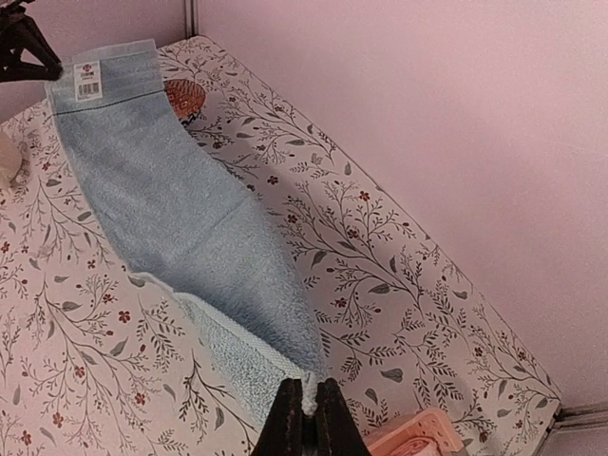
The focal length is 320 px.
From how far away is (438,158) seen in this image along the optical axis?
407 millimetres

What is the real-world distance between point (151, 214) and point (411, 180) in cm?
36.1

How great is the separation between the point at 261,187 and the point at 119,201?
0.216 meters

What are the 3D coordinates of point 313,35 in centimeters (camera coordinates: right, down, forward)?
(1.3, -30.4, 45.7)

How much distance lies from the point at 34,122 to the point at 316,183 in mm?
601

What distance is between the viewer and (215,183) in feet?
1.169

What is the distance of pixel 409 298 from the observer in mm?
428

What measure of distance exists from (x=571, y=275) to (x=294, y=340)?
13.65 inches

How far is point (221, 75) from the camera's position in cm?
61.8

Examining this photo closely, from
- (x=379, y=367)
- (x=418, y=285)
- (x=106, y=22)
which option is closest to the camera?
(x=379, y=367)

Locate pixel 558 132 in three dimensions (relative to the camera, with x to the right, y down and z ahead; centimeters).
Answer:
(26.3, -9.7, 25.7)

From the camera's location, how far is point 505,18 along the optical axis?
0.237m

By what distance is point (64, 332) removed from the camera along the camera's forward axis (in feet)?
1.058

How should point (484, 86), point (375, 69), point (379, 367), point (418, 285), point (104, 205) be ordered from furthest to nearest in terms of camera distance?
point (418, 285) > point (375, 69) > point (379, 367) > point (104, 205) > point (484, 86)

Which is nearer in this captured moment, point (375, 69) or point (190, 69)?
point (375, 69)

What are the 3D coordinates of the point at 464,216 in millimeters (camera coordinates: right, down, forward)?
(223, -14, 418)

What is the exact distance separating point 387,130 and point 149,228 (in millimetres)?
348

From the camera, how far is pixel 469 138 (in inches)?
13.84

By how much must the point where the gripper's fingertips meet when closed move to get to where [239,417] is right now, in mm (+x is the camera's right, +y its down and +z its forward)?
(-76, 165, 225)

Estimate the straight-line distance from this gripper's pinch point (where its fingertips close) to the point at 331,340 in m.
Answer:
0.305

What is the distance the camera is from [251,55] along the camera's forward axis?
1.994 ft

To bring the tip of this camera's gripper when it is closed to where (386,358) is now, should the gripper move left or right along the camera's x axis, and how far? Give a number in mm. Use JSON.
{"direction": "right", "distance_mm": 101}

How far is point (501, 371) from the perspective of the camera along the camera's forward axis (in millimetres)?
387

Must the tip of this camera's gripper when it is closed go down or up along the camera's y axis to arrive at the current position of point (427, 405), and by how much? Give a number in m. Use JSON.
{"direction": "down", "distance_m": 0.179}

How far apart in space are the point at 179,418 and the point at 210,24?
2.618 ft

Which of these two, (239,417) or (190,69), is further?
(190,69)

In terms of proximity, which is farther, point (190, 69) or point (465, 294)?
point (190, 69)
